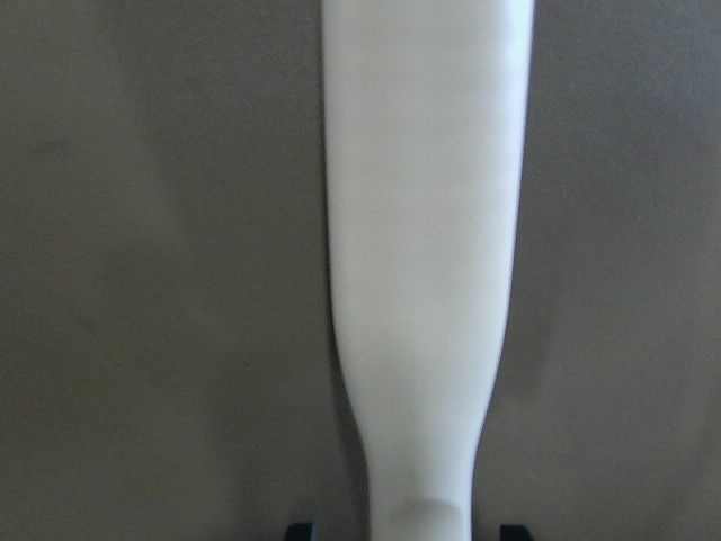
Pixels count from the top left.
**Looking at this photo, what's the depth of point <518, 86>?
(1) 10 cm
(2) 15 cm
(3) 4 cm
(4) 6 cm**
2

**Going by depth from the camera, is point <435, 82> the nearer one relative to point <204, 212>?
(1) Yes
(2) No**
1

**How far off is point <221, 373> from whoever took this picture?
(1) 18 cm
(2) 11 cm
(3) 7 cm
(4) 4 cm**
1

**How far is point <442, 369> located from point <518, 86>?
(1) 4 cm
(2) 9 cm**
2

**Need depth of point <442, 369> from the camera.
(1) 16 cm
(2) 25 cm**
1

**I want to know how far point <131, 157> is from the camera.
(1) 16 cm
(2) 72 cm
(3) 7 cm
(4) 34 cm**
1

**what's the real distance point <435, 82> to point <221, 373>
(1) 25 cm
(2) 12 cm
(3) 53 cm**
2

